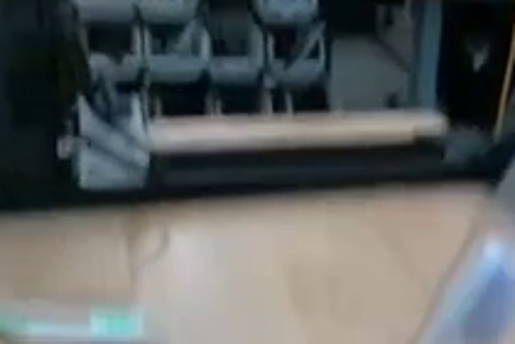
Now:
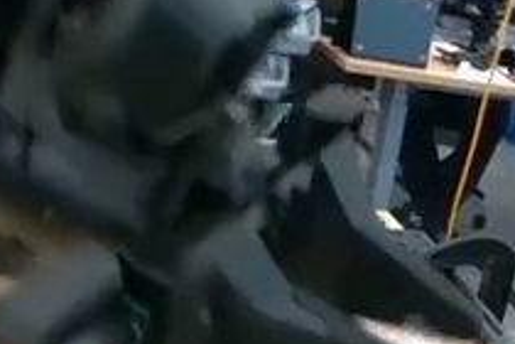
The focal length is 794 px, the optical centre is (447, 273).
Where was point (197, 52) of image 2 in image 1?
moved
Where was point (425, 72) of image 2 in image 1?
out of view
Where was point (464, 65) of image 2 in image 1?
out of view
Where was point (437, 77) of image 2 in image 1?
out of view
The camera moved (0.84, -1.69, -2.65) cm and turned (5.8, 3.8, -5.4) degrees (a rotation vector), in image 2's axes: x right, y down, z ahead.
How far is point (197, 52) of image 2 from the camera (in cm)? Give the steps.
In image 1: it moved, so can't triangulate
Depth by eye ≈ 20.0 cm
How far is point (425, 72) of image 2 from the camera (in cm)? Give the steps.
In image 1: out of view, so can't triangulate
Depth by eye ≈ 225.0 cm
